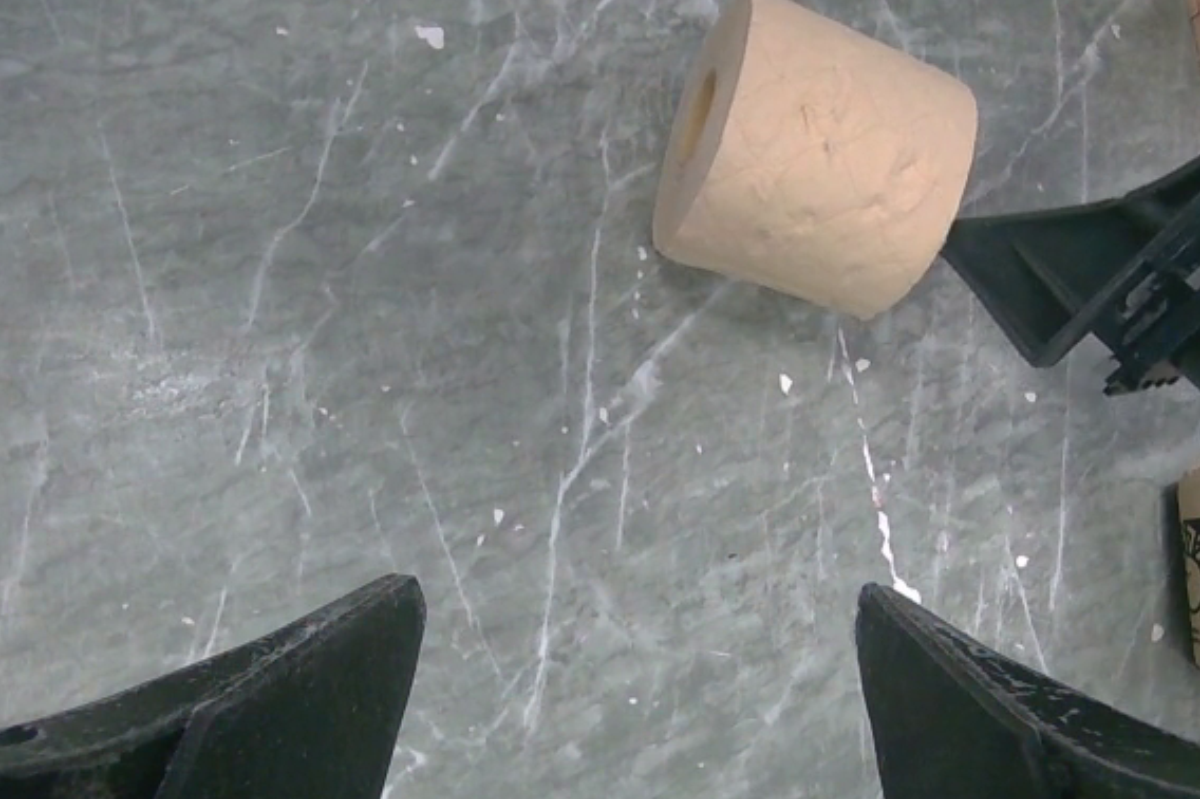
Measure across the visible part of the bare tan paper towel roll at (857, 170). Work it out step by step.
Actual size ≈ 13.7 cm
Endpoints: (679, 111), (958, 204)
Size in pixels = sqrt((958 - 679)^2 + (204 - 111)^2) = 294 px
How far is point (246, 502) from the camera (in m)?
0.327
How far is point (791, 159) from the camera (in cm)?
32.2
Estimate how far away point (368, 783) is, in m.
0.126
